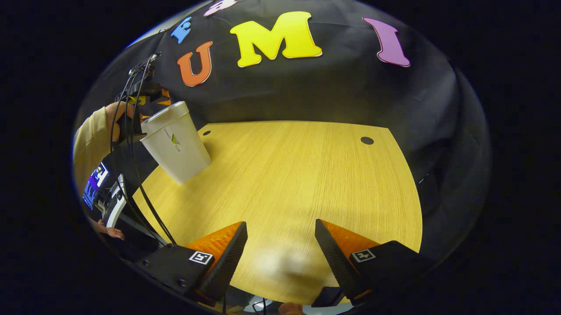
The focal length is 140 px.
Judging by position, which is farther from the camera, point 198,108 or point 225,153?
point 198,108

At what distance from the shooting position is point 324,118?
580mm

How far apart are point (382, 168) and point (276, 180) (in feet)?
1.07

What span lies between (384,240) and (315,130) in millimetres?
512

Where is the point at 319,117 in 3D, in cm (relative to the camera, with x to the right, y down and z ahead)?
(17.1, -22.5, 58.3)

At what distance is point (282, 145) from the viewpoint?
50.9cm

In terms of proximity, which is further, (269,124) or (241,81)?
(269,124)

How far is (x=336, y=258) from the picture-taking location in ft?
0.25

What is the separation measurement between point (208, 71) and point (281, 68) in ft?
1.28

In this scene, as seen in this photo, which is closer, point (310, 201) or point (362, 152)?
point (310, 201)

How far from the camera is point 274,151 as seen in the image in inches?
19.37

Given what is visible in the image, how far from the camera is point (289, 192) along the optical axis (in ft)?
1.15

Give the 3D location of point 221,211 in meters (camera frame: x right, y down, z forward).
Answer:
(-0.157, 0.147, 0.328)

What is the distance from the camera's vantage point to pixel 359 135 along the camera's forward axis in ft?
1.60

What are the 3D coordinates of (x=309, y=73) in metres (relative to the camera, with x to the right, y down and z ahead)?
(0.105, -0.372, 0.416)

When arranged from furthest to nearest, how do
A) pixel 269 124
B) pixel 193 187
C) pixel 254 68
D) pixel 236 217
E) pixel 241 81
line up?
pixel 269 124 > pixel 241 81 > pixel 254 68 > pixel 193 187 > pixel 236 217

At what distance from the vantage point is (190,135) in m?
0.38

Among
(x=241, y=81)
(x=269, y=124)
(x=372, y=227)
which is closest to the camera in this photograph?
(x=372, y=227)

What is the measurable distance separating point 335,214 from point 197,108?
0.93 metres

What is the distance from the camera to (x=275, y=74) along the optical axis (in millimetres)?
455

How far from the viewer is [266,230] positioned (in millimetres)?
278

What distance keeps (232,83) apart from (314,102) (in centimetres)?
39.1

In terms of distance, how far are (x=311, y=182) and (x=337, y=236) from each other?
0.26 meters
